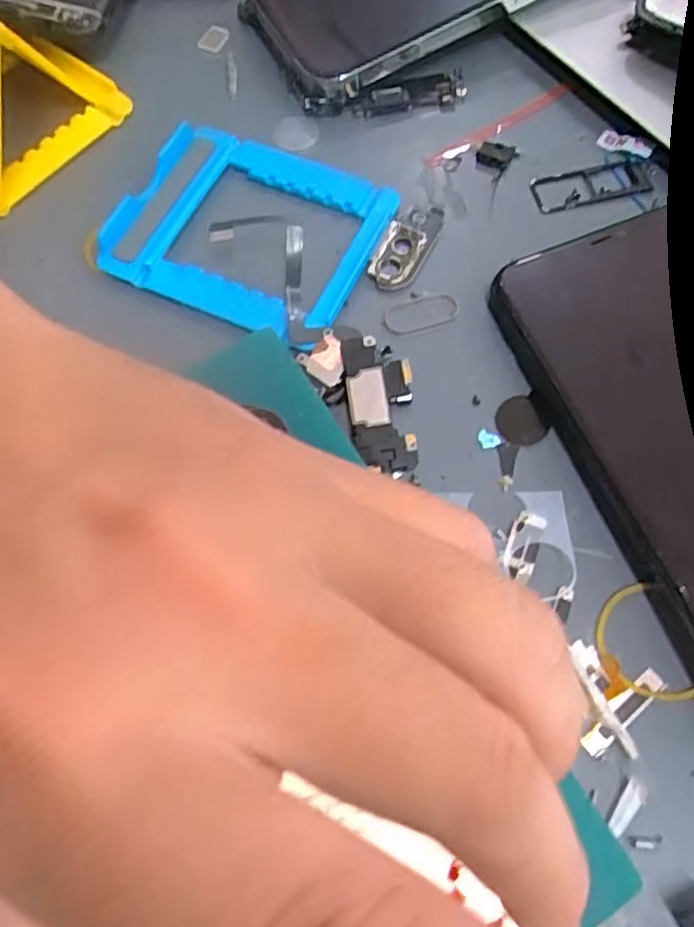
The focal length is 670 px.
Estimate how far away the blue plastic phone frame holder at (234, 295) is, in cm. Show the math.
Edge pixels: (124, 197), (357, 282)
True size ≈ 8.3 cm
Apparent size = √((357 - 124)² + (282 - 197)²) = 248 px
Distance = focal length · true size / apparent size = 670 · 8.3 / 248 = 22.4 cm
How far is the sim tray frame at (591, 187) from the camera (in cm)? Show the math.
Edge pixels: (533, 198), (649, 174)
True size ≈ 4.1 cm
Apparent size = √((649 - 533)² + (198 - 174)²) = 118 px
Distance = focal length · true size / apparent size = 670 · 4.1 / 118 = 23.3 cm
